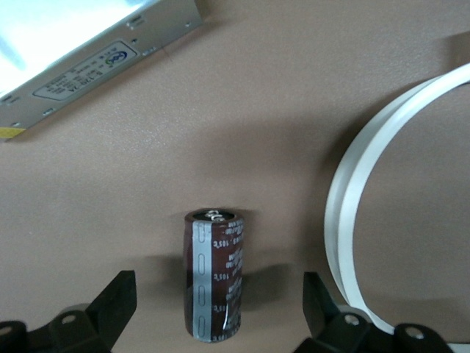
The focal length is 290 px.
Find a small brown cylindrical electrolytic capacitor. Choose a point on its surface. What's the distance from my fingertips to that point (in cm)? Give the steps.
Where the fingertips would meet: pixel (219, 287), depth ≈ 16.4 cm
Small brown cylindrical electrolytic capacitor: pixel (213, 231), depth ≈ 13.2 cm
Forward = object depth − fingertip depth = 13.2 − 16.4 = -3.2 cm
Right of the fingertips ≈ -0.1 cm
Down from the fingertips ≈ -3.8 cm
Total distance = √(forward² + right² + down²) = √((-3.2)² + (-0.1)² + (-3.8)²) = 5.0 cm
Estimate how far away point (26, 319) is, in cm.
17.4
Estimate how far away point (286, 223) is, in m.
0.159
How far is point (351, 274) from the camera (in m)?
0.135
